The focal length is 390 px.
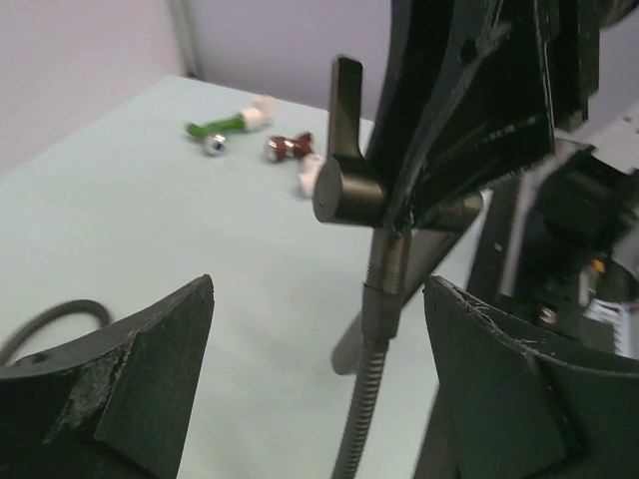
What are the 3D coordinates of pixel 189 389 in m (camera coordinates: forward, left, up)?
(0.123, 0.043, -0.047)

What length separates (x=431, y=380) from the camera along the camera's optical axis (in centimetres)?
37.9

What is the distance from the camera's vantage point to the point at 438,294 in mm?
129

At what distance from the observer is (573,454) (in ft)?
0.21

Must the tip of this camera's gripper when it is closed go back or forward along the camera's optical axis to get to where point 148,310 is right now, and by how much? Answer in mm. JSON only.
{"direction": "back", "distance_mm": 39}

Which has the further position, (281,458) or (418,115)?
(281,458)

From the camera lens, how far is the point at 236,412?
358 millimetres

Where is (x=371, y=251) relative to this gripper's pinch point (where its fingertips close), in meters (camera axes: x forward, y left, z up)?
(0.043, -0.026, 0.013)

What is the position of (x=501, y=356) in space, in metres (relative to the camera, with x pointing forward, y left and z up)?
(0.084, -0.039, -0.025)

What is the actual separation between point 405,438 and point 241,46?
0.79m

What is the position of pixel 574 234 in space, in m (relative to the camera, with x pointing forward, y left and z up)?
(0.383, -0.250, 0.009)

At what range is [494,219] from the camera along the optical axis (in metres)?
0.54

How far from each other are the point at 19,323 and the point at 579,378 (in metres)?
0.52

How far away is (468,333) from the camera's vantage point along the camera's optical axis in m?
0.10

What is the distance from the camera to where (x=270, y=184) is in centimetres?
58.8

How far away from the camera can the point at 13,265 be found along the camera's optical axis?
1.565 ft

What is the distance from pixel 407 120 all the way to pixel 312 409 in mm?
279

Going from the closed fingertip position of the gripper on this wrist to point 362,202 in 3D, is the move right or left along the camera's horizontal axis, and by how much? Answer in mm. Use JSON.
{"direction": "right", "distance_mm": 19}

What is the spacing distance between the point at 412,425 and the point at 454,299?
0.919 feet

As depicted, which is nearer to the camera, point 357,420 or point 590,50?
point 590,50

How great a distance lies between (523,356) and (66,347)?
9.7 centimetres

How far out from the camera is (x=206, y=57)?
0.87m

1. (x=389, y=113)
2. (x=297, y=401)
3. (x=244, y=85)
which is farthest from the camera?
(x=244, y=85)

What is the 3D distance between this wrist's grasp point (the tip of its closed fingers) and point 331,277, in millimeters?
317

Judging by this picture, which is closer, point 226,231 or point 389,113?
point 389,113

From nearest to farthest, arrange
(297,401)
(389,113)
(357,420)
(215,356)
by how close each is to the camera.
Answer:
(389,113) < (357,420) < (297,401) < (215,356)

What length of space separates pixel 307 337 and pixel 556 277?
29.3 cm
